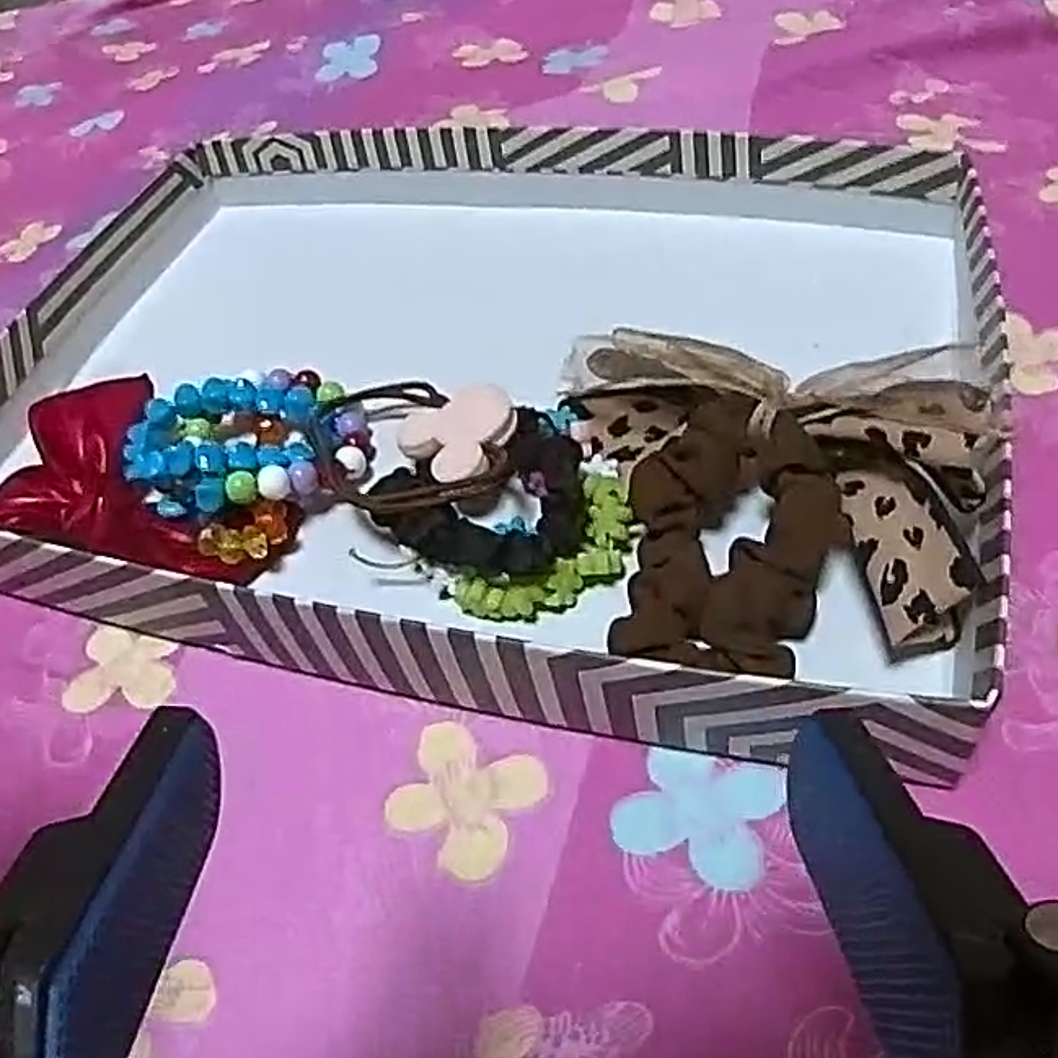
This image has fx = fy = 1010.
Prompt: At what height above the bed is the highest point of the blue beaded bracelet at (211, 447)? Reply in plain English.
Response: It reaches 29 millimeters.

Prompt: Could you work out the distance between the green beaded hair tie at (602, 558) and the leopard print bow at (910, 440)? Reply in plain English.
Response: ~83 millimeters

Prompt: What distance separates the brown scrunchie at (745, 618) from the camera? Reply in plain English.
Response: It's roughly 222 millimeters from the lens.

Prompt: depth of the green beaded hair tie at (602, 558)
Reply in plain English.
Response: The green beaded hair tie at (602, 558) sits about 256 millimeters away.

